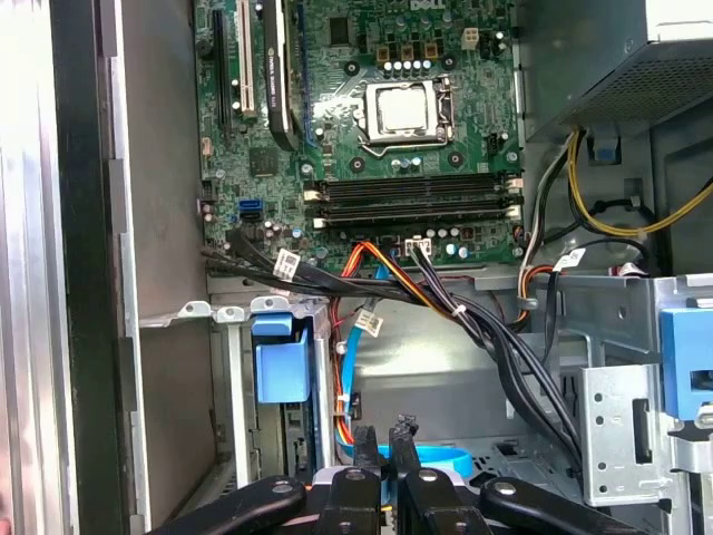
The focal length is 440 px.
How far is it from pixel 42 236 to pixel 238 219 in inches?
6.61

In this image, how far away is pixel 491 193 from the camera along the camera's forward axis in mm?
333

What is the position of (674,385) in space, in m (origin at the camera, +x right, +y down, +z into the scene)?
(0.134, 0.047, 0.183)

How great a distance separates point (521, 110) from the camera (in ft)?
1.129

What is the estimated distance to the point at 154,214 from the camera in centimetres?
25.5

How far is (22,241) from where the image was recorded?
1.168ft

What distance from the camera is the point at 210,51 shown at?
0.336m

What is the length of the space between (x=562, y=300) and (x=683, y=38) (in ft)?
0.491

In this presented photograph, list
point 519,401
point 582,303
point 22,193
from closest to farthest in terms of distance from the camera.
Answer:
point 519,401 < point 582,303 < point 22,193

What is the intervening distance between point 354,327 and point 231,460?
135 millimetres

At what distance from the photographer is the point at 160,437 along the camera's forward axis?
24.6 cm

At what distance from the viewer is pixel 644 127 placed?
0.326 meters

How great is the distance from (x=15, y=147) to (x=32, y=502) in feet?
0.953

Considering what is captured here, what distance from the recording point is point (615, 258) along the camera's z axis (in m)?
0.336

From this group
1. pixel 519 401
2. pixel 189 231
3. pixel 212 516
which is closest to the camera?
pixel 212 516

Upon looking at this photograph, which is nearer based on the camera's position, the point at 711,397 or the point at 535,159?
the point at 711,397

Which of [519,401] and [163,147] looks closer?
[519,401]

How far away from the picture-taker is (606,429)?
190 millimetres

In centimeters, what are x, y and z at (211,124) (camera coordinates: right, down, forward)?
(-11.2, -11.4, 33.9)

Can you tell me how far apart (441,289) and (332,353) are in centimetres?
8.1

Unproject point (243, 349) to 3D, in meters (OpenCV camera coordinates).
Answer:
(-0.053, 0.036, 0.204)

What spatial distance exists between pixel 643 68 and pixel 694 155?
0.123 m
